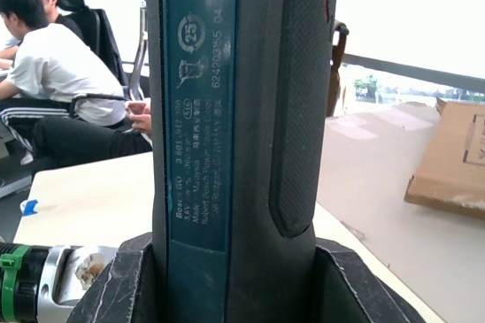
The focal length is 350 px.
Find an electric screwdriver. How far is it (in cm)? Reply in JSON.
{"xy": [240, 62], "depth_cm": 5.7}
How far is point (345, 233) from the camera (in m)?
0.399
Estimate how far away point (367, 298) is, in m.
0.062
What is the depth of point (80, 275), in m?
0.249
